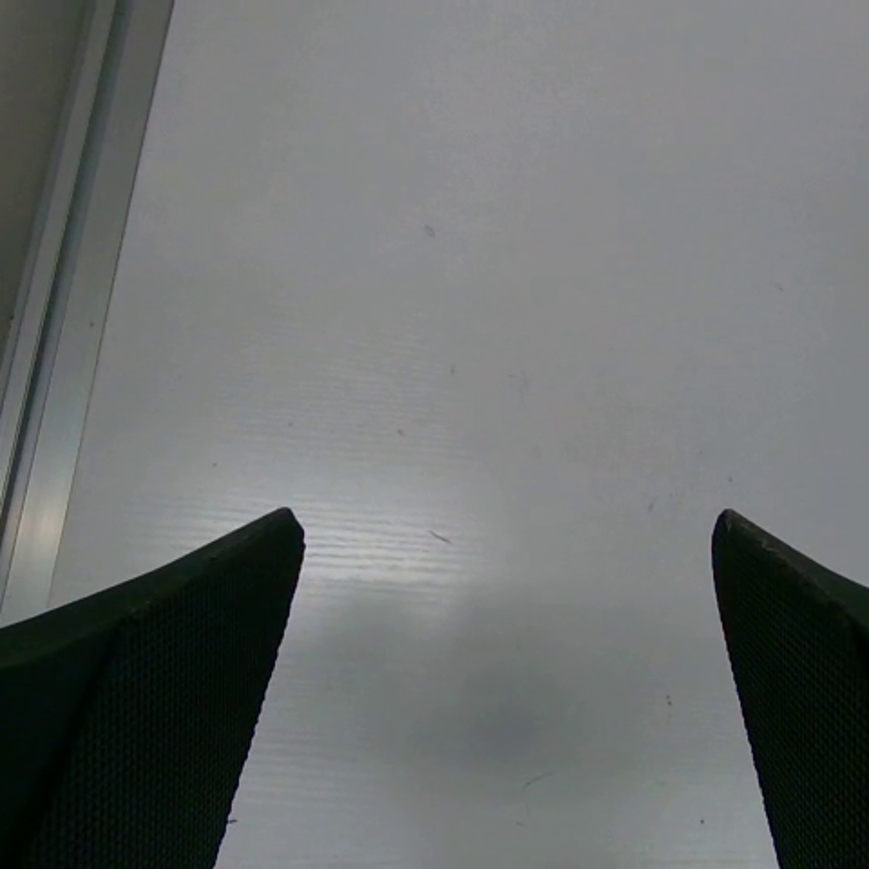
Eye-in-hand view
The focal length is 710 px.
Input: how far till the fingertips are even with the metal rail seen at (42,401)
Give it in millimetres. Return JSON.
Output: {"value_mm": 144}
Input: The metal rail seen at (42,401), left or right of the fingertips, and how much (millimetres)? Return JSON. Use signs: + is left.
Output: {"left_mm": 228}
